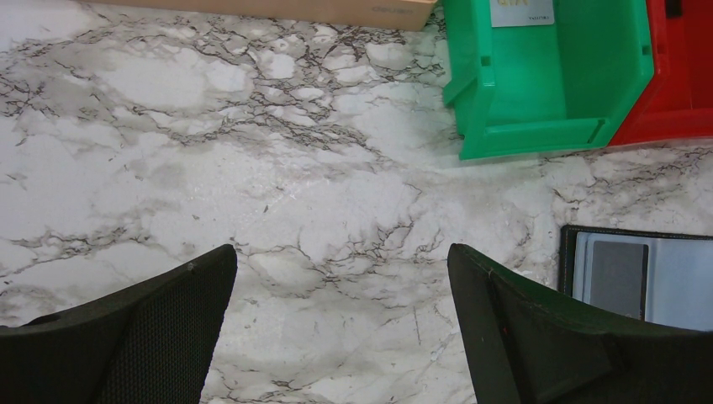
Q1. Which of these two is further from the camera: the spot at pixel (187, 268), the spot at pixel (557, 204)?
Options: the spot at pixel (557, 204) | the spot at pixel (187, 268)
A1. the spot at pixel (557, 204)

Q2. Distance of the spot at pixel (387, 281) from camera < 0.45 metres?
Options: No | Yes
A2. Yes

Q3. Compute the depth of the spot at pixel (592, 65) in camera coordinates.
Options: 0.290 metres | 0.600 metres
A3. 0.290 metres

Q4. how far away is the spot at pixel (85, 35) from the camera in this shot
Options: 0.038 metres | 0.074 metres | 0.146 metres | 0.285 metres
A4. 0.285 metres

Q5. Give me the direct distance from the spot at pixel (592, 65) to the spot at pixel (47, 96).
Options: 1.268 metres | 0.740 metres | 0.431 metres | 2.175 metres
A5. 0.431 metres

